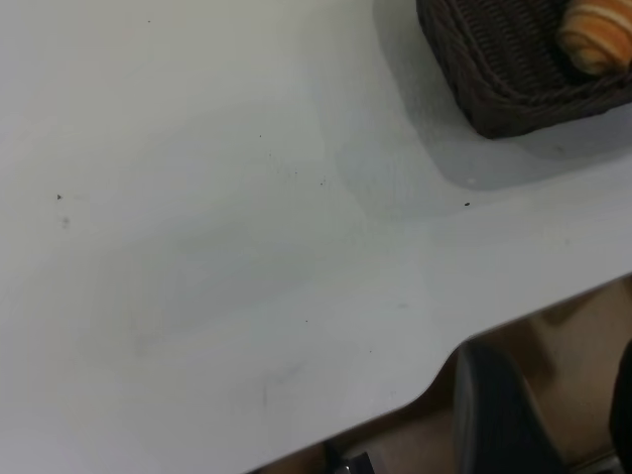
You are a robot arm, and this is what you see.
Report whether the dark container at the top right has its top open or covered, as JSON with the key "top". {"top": "open"}
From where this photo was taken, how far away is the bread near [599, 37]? 41.3 cm
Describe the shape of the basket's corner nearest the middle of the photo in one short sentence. The basket's corner is rounded.
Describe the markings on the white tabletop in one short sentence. The white tabletop has small dark specks and scuffs scattered across it.
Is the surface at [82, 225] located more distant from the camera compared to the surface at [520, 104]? yes
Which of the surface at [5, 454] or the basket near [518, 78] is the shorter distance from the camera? the surface at [5, 454]
